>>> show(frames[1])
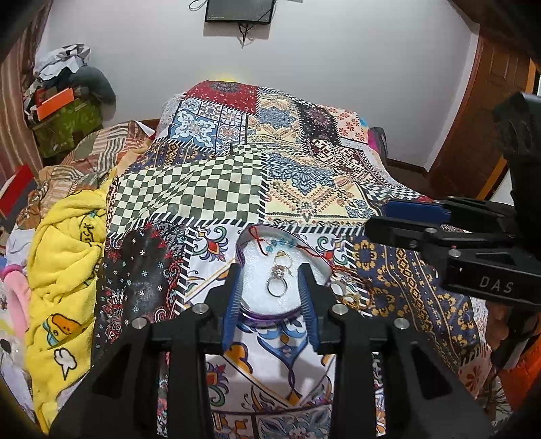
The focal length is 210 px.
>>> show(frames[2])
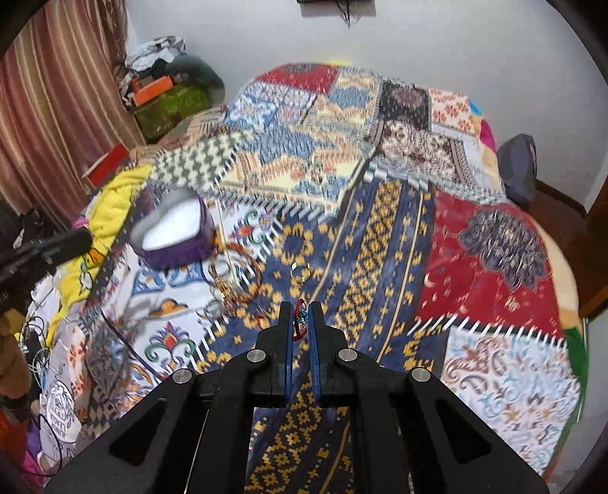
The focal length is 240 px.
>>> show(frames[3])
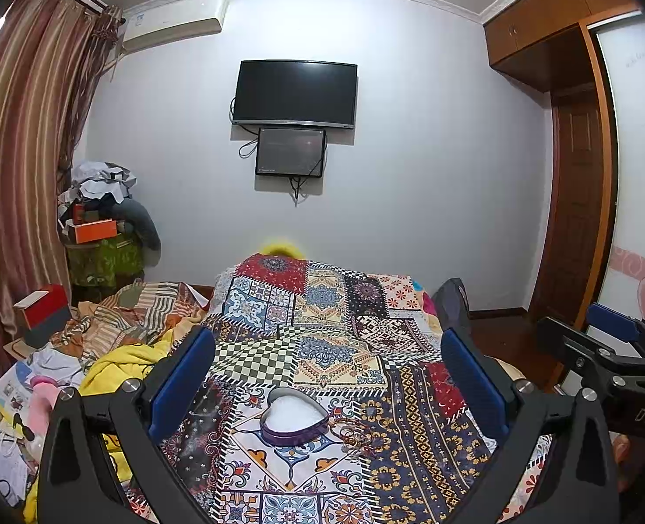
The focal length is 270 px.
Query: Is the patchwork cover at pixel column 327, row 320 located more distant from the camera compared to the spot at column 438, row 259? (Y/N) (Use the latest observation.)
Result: N
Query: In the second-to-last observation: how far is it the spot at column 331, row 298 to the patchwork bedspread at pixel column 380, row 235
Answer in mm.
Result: They're about 75 mm apart.
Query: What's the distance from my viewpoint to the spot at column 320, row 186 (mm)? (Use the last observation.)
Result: Looks like 1598 mm.
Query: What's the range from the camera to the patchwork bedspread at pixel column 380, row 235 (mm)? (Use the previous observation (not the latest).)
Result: Somewhere near 215 mm.
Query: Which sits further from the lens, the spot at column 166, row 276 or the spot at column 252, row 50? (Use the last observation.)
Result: The spot at column 166, row 276 is further.
